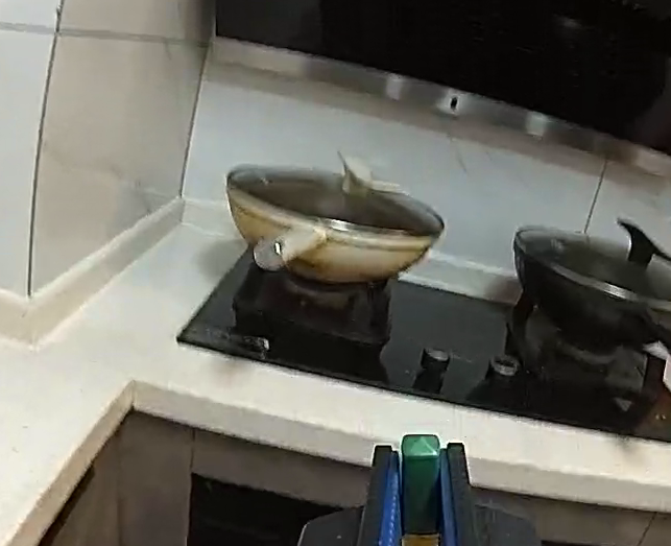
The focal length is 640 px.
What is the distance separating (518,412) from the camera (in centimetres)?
79.7

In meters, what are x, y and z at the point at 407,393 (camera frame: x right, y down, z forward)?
(0.090, 0.151, 0.797)

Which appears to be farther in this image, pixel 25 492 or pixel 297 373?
pixel 297 373

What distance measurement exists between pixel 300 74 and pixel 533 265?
53.8cm

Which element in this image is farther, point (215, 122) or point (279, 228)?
point (215, 122)

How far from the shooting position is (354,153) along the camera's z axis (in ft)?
3.92

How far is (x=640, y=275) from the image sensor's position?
0.86 m

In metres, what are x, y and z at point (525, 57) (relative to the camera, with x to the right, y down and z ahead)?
(0.310, -0.364, 1.000)

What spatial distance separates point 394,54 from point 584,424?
671mm

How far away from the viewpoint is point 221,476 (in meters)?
0.74

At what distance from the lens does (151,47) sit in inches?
34.60

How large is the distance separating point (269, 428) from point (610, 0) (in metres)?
0.74

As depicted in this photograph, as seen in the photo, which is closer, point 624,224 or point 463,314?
point 624,224

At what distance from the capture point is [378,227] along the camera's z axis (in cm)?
84.5

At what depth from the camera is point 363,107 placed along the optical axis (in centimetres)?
116.1

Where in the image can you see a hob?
(449, 350)

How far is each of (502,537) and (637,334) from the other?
86.2 centimetres

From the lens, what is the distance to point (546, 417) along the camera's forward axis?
2.617ft
